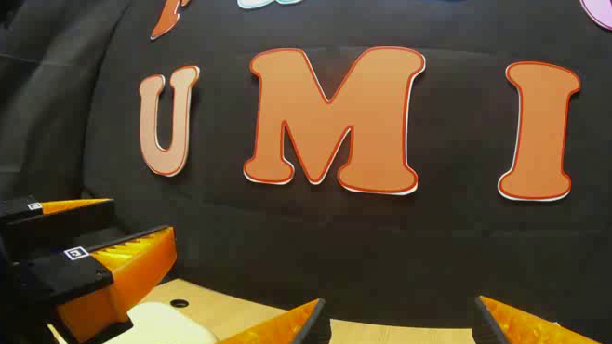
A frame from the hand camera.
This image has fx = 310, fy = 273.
Tell me if the surface at (480, 46) is beyond 40 in from the camera. Answer yes or no.
Answer: No.
If you measured straight from the surface at (500, 88) to the surface at (488, 212) with a ruler, what would you get?
Answer: 11.2 in.
Find the distance between the surface at (500, 88) and the camera.
Answer: 18.5 in.
Need the camera-distance difference: the surface at (206, 171) minus the surface at (507, 194).
Answer: 9.4 in.
